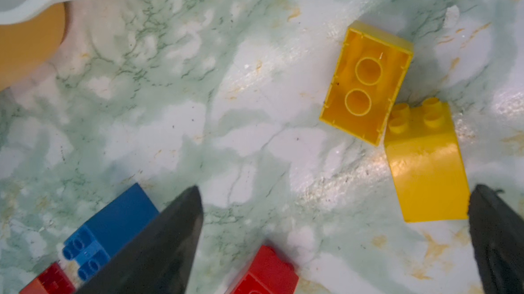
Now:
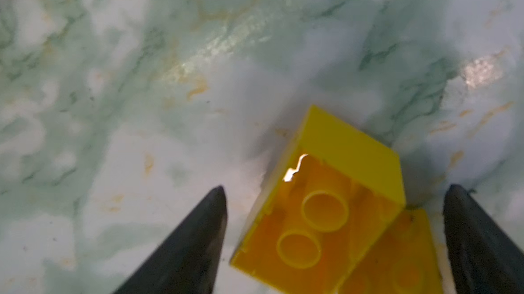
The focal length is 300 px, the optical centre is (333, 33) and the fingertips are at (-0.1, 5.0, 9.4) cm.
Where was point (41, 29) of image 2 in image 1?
out of view
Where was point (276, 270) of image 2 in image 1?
[346, 119]
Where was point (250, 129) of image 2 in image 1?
[323, 41]
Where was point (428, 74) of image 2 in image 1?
[435, 4]
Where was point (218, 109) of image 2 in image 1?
[305, 28]
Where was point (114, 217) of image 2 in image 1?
[232, 104]
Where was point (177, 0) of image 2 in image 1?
out of view
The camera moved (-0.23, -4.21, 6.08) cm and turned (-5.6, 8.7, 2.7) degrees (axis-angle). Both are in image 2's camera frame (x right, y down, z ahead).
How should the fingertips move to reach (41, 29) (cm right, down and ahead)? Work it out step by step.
Match in image 1: out of view, so can't triangulate
Depth by eye ≈ 10.0 cm
Right of the camera = (x - centre x) * depth / focal length = (41 - 333) * 10.0 / 300 = -9.7 cm
Down from the camera = (y - centre y) * depth / focal length = (29 - 33) * 10.0 / 300 = -0.1 cm
Offset = (right, down, depth) - fingertips = (-9.7, -0.1, 10.0) - (-0.1, 5.0, 9.4) = (-9.6, -5.1, 0.6) cm
Between the fingers? no
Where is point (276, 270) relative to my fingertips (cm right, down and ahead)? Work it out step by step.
Match in image 1: (346, 119)
Lens distortion: small
Without the rotation = (346, 119) rotated by (5.6, -8.7, -2.7) degrees = (304, 89)
Parallax in y = 89 - 270 = -181 px
Pixels from centre = 89 - 33 = 56 px
Depth = (focal length * move down - pixels from centre * move ahead) / parallax = (300 * (-4.21) - 56 * 6.08) / (-181) = (-1263 - 340.48) / (-181) = -1603.48 / (-181) = 8.9 cm
Right of the camera ≈ -1.7 cm
Down from the camera ≈ 6.6 cm
Offset = (right, down, depth) - fingertips = (-1.7, 6.6, 8.9) - (-0.1, 5.0, 9.4) = (-1.6, 1.6, -0.5) cm
Between the fingers? maybe
